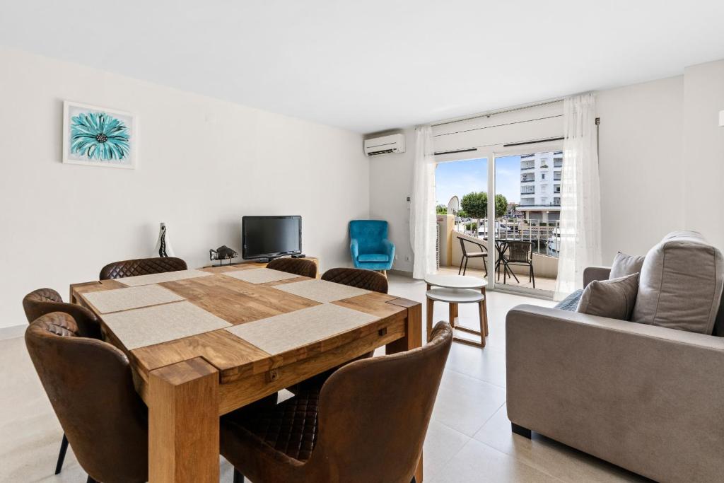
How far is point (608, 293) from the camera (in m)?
1.567
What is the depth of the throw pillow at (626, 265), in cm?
230.7
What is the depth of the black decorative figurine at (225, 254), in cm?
398.6
